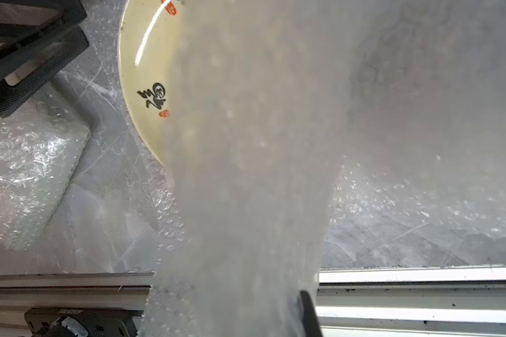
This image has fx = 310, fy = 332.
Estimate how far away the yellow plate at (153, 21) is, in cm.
21.9
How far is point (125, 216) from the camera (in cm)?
30.4
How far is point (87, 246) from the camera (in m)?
0.340
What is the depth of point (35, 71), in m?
0.229
